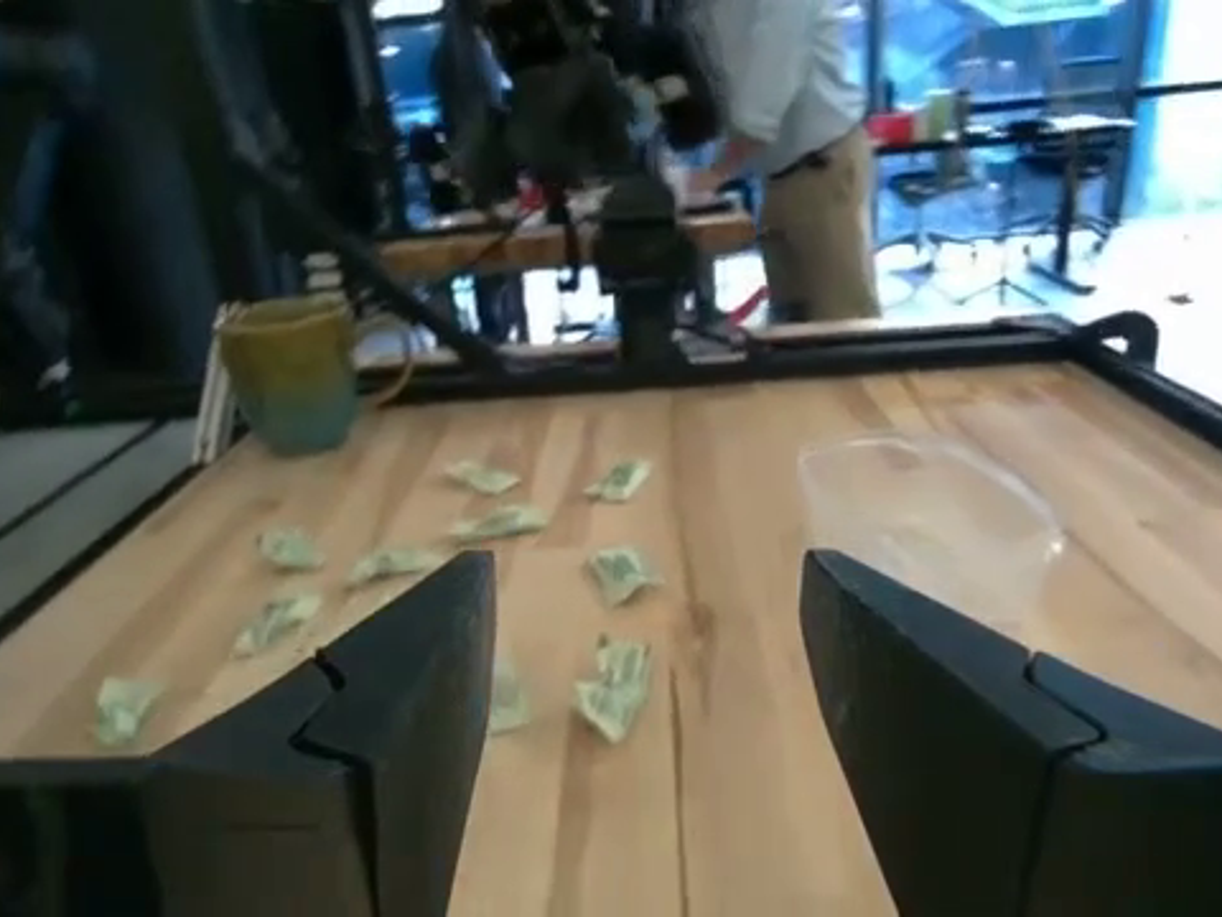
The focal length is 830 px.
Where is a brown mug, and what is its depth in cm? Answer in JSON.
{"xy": [291, 340], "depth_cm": 61.8}
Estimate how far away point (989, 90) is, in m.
4.111
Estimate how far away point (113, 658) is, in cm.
42.1
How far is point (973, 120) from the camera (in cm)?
404.3
